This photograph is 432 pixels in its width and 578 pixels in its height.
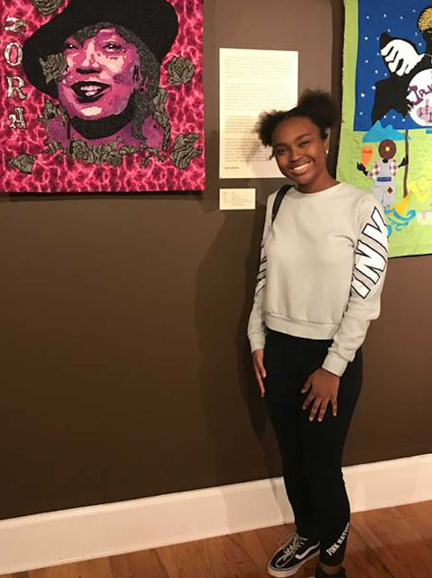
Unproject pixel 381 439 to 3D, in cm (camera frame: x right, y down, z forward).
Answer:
(64, 57, 250)

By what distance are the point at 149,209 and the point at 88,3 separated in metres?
0.65

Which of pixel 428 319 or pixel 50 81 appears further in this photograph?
pixel 428 319

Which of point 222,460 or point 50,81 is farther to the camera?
point 222,460

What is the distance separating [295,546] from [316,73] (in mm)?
1580

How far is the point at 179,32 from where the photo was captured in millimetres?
1943

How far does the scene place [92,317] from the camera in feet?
6.86

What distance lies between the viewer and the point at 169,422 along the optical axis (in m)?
2.24

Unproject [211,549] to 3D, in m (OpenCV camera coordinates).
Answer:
(-0.01, 0.90, 2.27)

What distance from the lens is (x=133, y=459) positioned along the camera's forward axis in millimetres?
2234

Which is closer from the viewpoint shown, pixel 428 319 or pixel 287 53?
pixel 287 53

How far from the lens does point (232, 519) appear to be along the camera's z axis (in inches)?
92.9

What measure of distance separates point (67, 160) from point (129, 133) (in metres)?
0.21

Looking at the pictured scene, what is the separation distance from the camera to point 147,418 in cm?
222

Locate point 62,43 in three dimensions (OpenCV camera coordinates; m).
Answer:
(-0.45, -0.73, 1.86)

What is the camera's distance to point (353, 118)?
216 centimetres

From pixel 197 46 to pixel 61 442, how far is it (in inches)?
53.3

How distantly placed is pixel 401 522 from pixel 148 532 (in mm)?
936

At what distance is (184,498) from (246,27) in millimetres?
1614

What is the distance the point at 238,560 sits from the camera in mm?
2215

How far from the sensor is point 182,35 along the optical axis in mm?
1946
